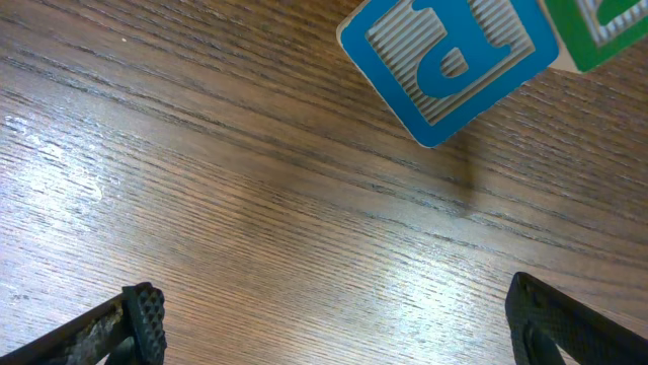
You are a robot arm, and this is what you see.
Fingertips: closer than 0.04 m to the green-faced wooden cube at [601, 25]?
No.
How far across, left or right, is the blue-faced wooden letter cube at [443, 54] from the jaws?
Right 0.023 m.
